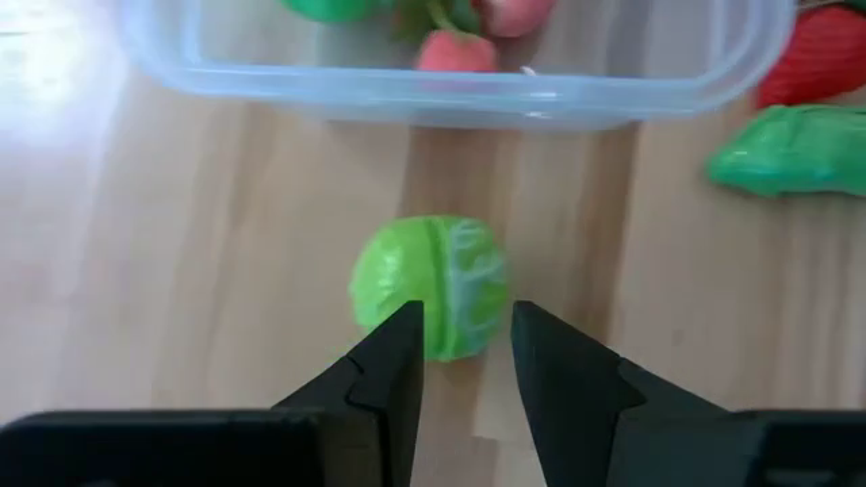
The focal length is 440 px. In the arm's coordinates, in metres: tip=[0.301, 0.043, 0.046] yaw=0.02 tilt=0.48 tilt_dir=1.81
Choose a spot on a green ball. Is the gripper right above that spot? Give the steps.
Green ball: at (430, 261)
Where the gripper would land: (479, 320)
Offset right in the picture ≈ -0.015 m
Offset up in the picture ≈ 0.018 m
Picture right, in the arm's axes = (cos(yaw), sin(yaw)) = (cos(0.02), sin(0.02)) = (1.000, 0.020)
Picture up, in the arm's axes = (-sin(yaw), cos(yaw)) = (-0.020, 1.000)
Move = offset right · picture right + offset up · picture up = -0.015 · (1.000, 0.020) + 0.018 · (-0.020, 1.000) = (-0.015, 0.018) m
New position = tip + move = (0.301, 0.043) + (-0.015, 0.018) = (0.286, 0.061) m
Length of the move = √((-0.015)² + 0.018²) = 0.023 m
Lined up (within 0.02 m)? 0.023 ≥ 0.02, so no
